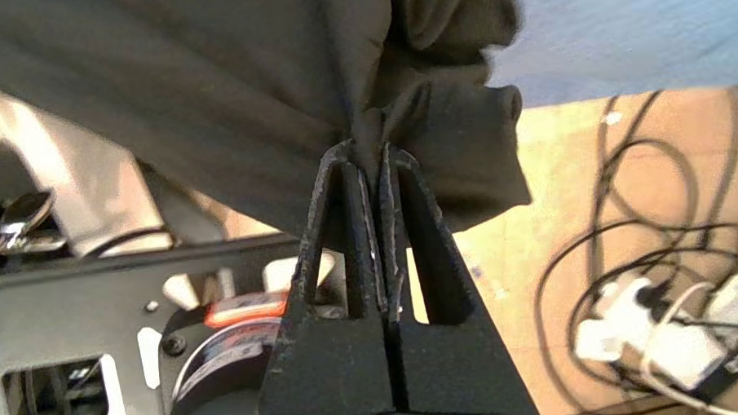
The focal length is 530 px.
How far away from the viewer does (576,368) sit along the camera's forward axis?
2.610 ft

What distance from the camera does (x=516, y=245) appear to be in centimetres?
71.6

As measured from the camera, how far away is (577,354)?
2.582 ft

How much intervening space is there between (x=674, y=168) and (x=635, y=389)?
13.13 inches

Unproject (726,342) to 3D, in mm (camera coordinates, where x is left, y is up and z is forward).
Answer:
(-514, -192, 812)

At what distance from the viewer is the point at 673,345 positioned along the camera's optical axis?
79.6cm

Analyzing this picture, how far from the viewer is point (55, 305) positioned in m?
0.24

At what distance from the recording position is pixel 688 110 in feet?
2.31

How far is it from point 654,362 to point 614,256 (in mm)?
182

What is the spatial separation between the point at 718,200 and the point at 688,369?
0.25m

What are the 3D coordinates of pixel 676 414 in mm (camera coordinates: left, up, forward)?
(-461, -311, 849)

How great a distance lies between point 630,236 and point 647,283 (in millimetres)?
78

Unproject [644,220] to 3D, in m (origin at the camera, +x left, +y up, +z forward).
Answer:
(-0.368, -0.016, 0.739)

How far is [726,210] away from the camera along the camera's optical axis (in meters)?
0.76

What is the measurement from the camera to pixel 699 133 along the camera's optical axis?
716mm

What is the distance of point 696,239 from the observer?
2.507ft

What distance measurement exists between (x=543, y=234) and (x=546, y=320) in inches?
5.10
